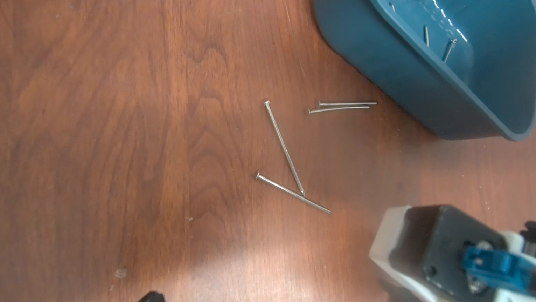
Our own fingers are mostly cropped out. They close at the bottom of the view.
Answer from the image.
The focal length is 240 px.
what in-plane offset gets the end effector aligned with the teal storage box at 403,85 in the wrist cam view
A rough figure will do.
You'd go 11 centimetres right and 5 centimetres up.
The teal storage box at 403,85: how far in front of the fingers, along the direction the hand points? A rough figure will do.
I'd say 15 centimetres.
